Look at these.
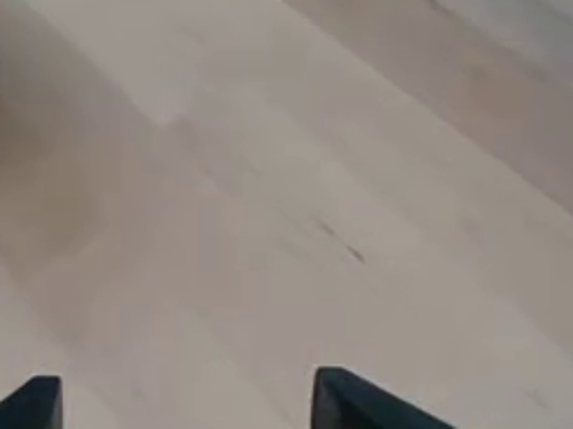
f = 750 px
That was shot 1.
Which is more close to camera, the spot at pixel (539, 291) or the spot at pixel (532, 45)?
The spot at pixel (539, 291)

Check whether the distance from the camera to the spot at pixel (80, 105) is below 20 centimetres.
No

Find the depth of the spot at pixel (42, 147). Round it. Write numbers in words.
Thirty-four centimetres

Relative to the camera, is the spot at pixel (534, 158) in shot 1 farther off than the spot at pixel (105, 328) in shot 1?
Yes

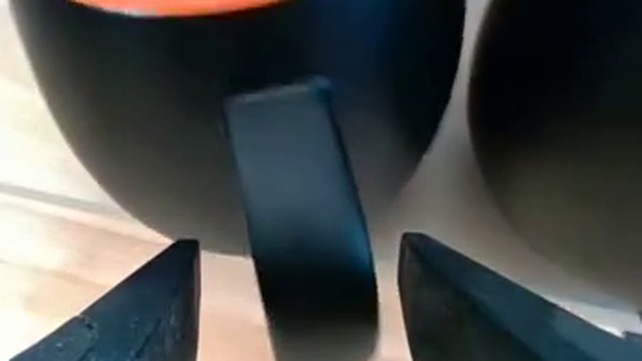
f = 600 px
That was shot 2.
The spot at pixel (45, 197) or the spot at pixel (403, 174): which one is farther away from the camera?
The spot at pixel (45, 197)

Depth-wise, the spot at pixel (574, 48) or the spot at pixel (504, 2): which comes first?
The spot at pixel (574, 48)

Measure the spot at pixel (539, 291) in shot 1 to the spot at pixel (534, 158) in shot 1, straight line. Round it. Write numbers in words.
Six centimetres

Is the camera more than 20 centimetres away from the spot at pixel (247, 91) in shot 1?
Yes

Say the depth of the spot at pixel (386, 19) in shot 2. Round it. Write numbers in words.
Ten centimetres

